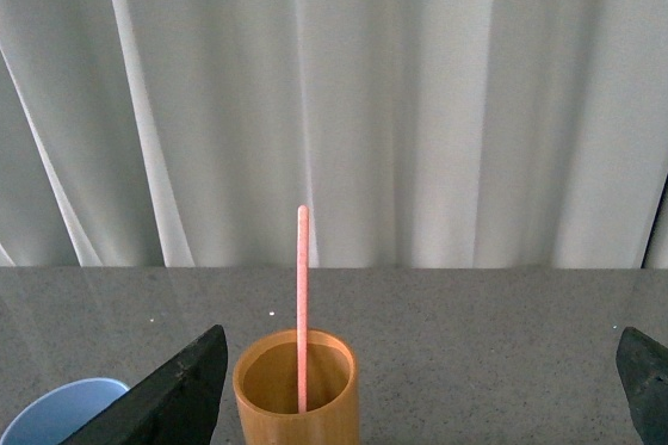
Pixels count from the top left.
In the camera's view, should the gripper head right or left to get from the blue cup located at <51, 418> to the pink chopstick located at <303, 217>? Answer in JSON.
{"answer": "right"}

Were the blue cup located at <51, 418> moved across to the gripper's other side, would it appear right of the gripper in the image? Answer in JSON.
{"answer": "yes"}

